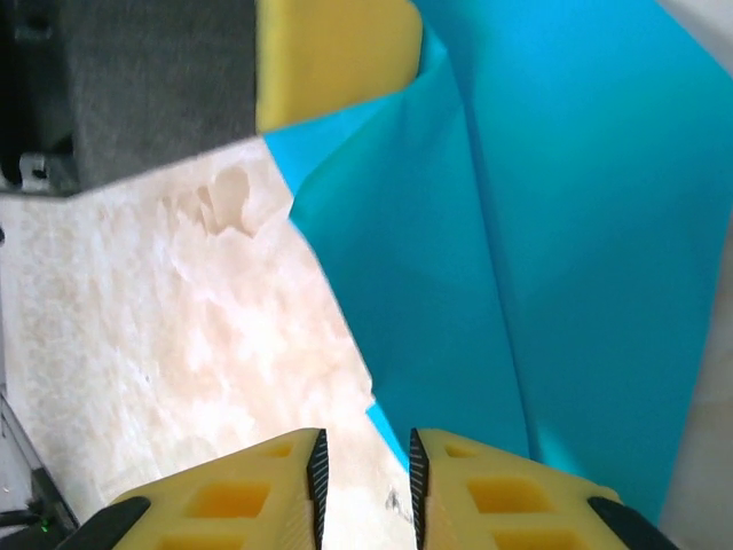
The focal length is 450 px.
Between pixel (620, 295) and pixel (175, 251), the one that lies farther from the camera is pixel (175, 251).
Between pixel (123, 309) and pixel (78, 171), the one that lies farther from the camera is pixel (123, 309).
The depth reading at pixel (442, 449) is 3.1 inches.
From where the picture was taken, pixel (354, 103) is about 3.4 inches away.
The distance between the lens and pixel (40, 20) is 3.0 inches.
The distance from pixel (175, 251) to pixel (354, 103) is 6.2 inches.
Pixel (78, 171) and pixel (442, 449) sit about 3.2 inches from each other.
